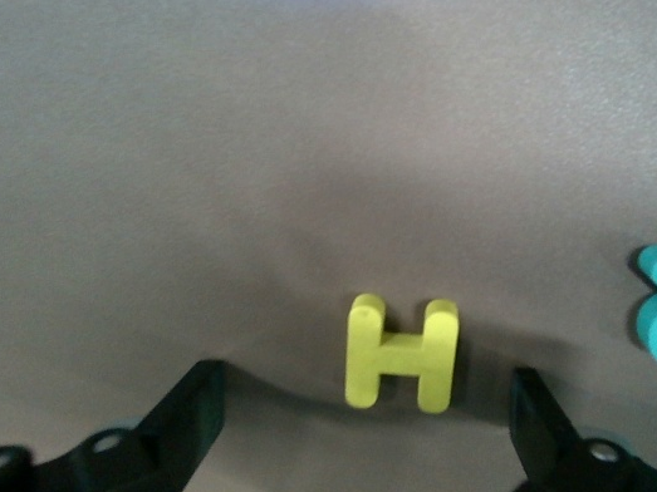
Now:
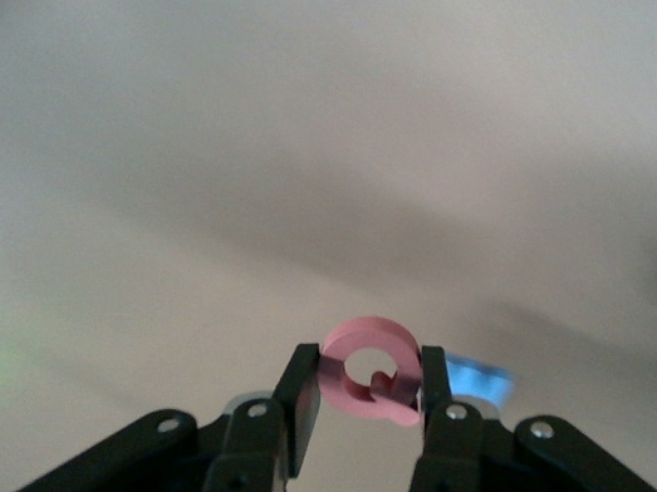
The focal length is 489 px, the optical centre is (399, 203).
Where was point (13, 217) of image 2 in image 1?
out of view
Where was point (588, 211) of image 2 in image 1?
[522, 200]
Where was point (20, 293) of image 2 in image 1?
out of view
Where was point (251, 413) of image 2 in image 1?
on the gripper
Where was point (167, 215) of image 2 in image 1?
out of view
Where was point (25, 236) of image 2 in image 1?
out of view
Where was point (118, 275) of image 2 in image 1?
out of view
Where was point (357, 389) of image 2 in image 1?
moved
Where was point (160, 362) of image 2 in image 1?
out of view
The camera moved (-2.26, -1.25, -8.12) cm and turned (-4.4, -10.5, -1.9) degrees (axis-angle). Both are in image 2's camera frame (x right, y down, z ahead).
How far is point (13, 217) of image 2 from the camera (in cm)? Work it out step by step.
Match in image 1: out of view, so can't triangulate
Depth ≈ 26.3 cm
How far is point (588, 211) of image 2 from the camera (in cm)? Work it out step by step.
Match in image 1: (522, 200)
Lens distortion: small
Without the rotation = (522, 200) rotated by (4.4, 10.5, 1.9) degrees = (624, 167)
Parallax in y = 167 − 211 = -44 px
Pixels from centre = 167 − 203 = -36 px
Depth = (focal length × move down − pixels from centre × move ahead) ÷ parallax = (489 × (-1.25) − (-36) × (-8.12)) ÷ (-44) = (-611.25 − 292.32) ÷ (-44) = -903.57 ÷ (-44) = 20.5 cm
